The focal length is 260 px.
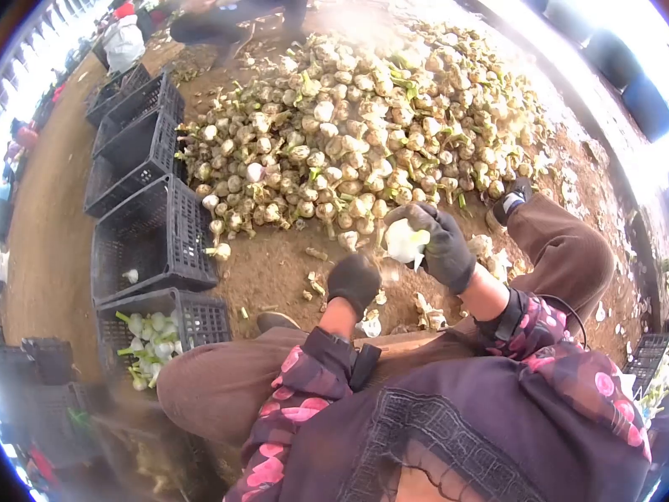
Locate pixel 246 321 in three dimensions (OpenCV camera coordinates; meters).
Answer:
(-0.263, 0.207, 0.710)

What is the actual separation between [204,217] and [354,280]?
61.8 cm

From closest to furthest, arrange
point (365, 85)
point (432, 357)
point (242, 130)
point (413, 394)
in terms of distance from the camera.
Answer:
point (413, 394) < point (432, 357) < point (365, 85) < point (242, 130)

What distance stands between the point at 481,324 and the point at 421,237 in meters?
0.170

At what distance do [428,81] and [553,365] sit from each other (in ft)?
2.537

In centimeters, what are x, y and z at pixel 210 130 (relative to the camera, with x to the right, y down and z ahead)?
(-42.0, -40.6, 72.9)

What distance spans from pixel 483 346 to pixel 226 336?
2.167 feet

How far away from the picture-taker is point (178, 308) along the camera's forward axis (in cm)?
50.2

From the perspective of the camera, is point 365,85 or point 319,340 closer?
point 319,340

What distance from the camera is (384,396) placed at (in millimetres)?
209

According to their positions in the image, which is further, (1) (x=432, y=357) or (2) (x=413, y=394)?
(1) (x=432, y=357)

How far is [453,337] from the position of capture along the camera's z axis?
37.5 centimetres

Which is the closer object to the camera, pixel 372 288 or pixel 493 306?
pixel 493 306

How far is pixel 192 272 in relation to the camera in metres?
0.619

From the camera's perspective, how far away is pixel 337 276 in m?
0.410

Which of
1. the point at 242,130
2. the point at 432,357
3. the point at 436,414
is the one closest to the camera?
the point at 436,414

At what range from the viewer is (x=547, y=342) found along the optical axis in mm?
234

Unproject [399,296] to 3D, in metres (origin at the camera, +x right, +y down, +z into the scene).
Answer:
(0.178, 0.125, 0.686)

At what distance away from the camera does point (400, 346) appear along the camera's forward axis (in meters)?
0.513

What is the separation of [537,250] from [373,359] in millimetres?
425

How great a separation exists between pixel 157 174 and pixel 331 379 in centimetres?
83.3

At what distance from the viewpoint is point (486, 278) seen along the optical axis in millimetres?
289

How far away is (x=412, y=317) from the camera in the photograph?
26.22 inches
